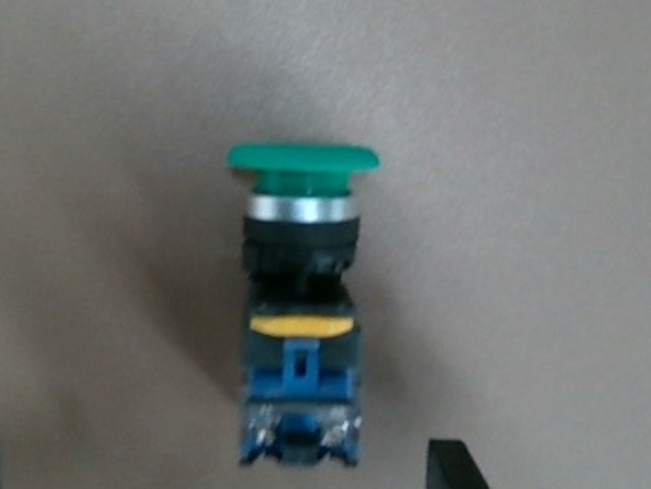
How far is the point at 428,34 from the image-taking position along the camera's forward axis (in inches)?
7.82

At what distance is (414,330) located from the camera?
21.2 centimetres

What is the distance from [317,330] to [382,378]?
49mm

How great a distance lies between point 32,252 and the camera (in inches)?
7.80

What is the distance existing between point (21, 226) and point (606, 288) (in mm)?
166

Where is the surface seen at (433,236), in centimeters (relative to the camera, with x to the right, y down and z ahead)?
(3.0, -0.3, 20.8)

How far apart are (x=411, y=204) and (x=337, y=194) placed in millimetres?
36

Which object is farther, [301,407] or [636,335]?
[636,335]

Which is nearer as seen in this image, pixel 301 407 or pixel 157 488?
pixel 301 407

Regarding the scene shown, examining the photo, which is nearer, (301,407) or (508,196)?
(301,407)

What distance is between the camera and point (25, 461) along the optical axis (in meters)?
0.207

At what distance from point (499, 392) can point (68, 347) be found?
0.124 m

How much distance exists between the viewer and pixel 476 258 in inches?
8.26

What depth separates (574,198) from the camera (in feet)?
0.688

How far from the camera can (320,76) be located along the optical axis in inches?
7.79

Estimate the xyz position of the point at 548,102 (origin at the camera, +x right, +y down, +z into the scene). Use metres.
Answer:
(0.061, -0.040, 0.205)

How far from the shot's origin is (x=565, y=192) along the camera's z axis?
0.209 m

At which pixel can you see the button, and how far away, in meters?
(300,311), 0.172 meters
